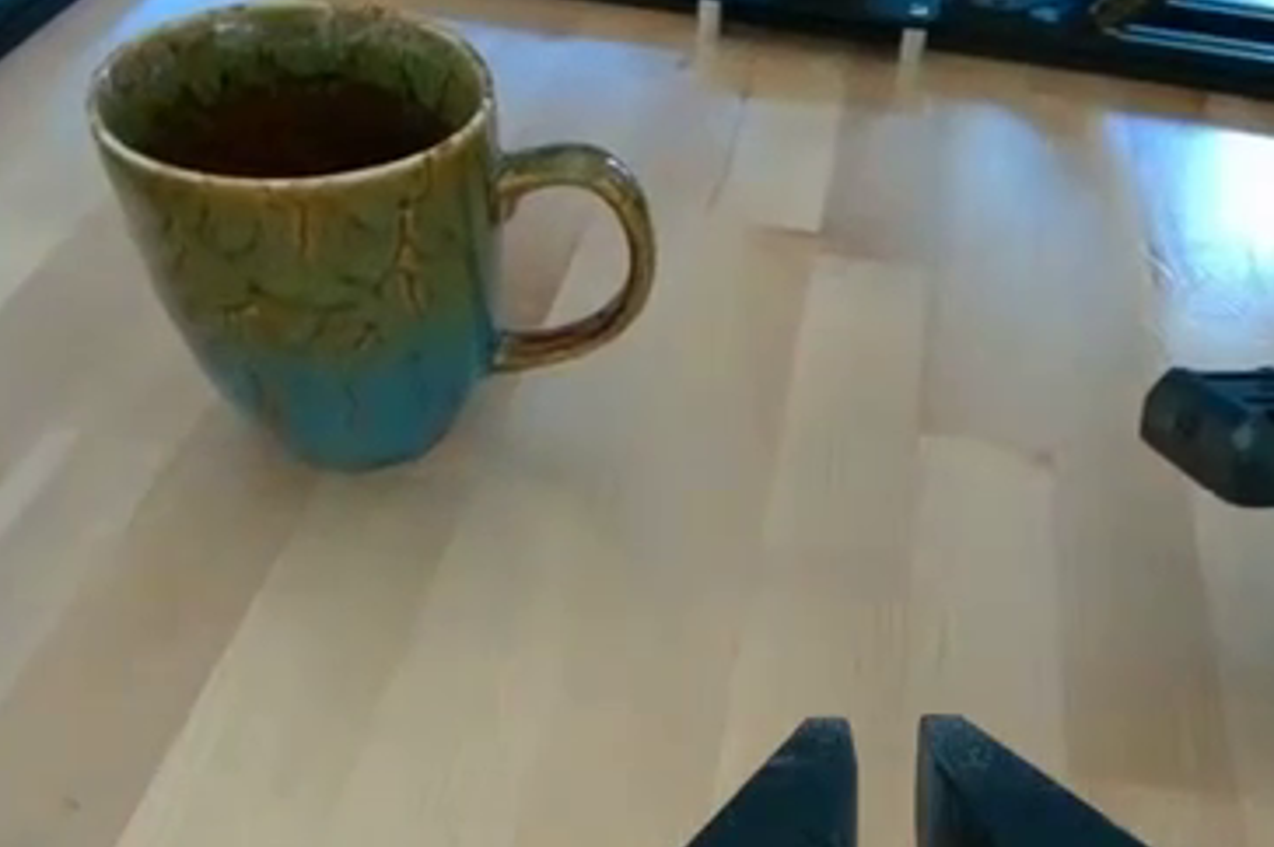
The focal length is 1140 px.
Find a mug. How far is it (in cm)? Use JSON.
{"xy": [337, 229], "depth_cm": 27.6}
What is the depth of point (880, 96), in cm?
55.7
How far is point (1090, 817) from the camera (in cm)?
8.2
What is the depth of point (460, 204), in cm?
29.4
